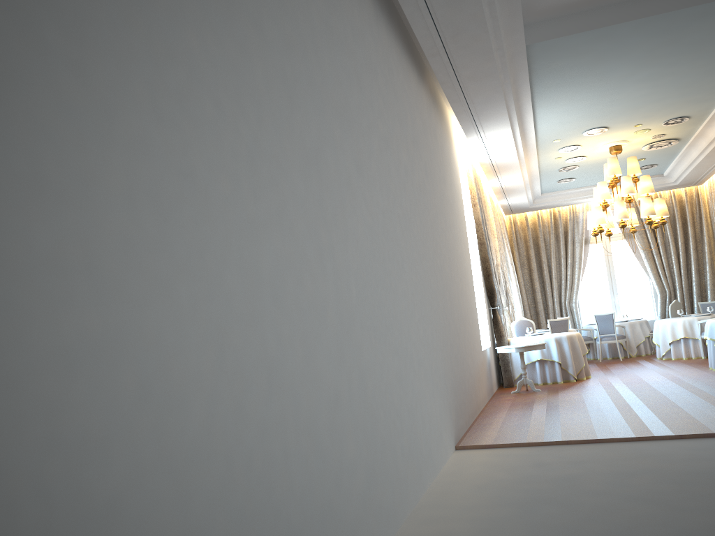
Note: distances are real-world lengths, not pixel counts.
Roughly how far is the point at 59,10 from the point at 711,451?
18.2 feet

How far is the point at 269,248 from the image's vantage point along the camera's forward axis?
2687 millimetres

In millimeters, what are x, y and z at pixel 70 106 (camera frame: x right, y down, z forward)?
(-754, -424, 1625)

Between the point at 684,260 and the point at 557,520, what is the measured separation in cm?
1402

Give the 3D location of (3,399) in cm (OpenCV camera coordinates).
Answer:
(-75, 28, 131)

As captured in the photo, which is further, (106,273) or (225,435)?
(225,435)

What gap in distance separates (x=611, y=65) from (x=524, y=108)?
1427 mm

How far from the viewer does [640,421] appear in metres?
6.55

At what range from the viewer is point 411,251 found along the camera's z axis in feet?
18.2

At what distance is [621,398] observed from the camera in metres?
8.26

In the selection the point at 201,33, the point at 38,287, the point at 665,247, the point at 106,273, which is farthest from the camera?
the point at 665,247

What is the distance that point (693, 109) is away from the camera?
10.3m

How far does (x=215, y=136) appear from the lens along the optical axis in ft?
7.73

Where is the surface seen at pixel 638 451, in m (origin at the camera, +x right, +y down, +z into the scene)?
(2.44, 1.59, 5.37)

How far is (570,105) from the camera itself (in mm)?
9414

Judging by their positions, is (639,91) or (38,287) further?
(639,91)

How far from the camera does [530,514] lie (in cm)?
399

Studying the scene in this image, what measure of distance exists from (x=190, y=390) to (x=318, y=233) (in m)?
1.48

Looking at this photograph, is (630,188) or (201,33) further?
(630,188)

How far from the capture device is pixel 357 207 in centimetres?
407

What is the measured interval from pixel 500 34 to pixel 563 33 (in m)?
1.13

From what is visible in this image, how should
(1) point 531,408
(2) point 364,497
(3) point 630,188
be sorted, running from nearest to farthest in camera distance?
1. (2) point 364,497
2. (1) point 531,408
3. (3) point 630,188

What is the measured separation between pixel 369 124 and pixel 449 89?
322 cm
